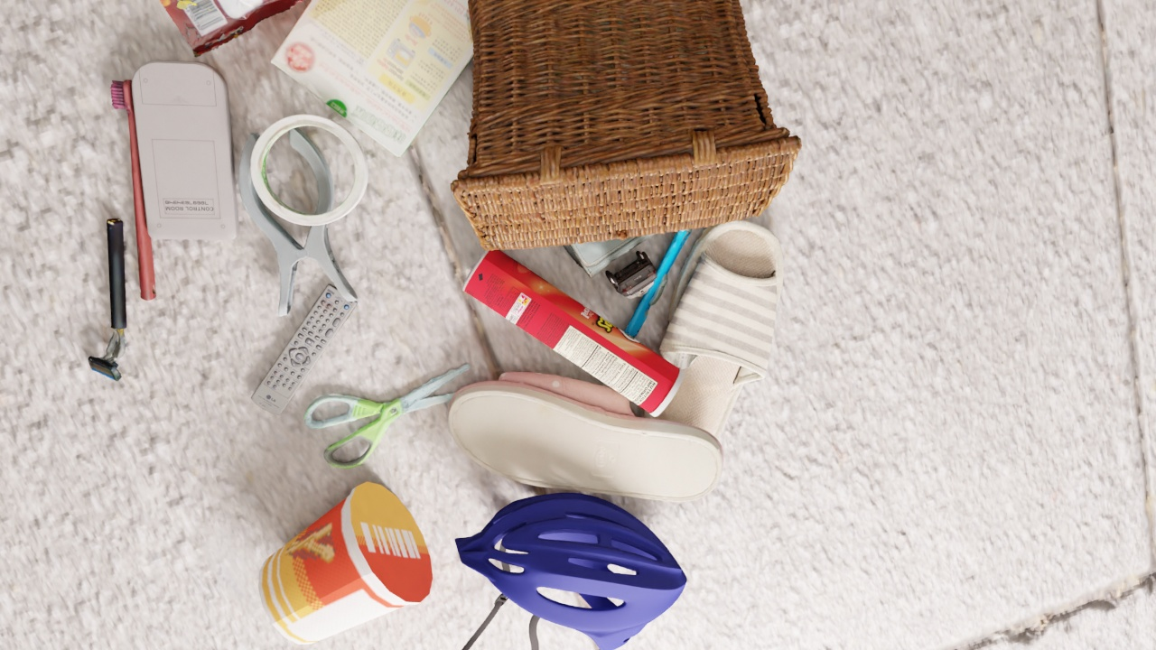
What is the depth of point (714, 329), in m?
0.79
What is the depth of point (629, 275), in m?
0.74
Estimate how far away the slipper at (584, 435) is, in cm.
81.6
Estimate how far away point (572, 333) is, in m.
0.74
